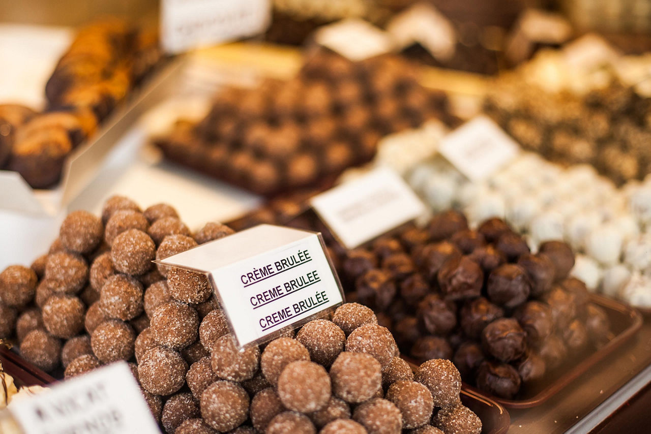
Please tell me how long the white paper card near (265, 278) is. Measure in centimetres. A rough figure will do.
10 cm
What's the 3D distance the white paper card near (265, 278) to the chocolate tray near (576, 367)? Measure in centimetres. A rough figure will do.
23 cm
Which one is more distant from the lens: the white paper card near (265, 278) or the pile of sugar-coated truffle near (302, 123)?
the pile of sugar-coated truffle
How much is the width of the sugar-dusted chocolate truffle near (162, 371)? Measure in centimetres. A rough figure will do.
3 cm
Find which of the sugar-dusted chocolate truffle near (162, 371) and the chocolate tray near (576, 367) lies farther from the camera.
the chocolate tray
